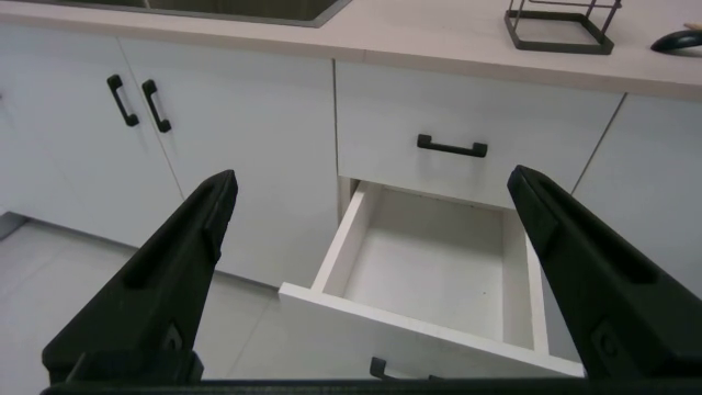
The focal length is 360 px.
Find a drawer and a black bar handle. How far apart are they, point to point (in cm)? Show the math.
Drawer: at (540, 122), depth ≈ 49.1 cm
Black bar handle: at (478, 151), depth ≈ 52.4 cm
Gap across the image ≈ 8.1 cm
Depth gap = 52.4 - 49.1 = 3.3 cm
Total distance = sqrt(gap across the image^2 + depth gap^2) = sqrt(8.1^2 + 3.3^2) = 8.7 cm
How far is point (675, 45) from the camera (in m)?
0.46
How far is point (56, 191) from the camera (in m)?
0.98
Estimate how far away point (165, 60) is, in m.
0.60
